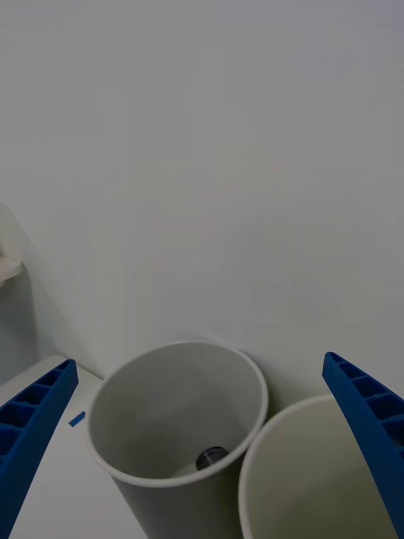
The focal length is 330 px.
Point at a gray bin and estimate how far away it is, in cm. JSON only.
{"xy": [177, 422], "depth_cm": 49.7}
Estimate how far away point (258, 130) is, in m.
0.31
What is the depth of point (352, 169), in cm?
27.3
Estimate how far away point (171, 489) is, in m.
0.30
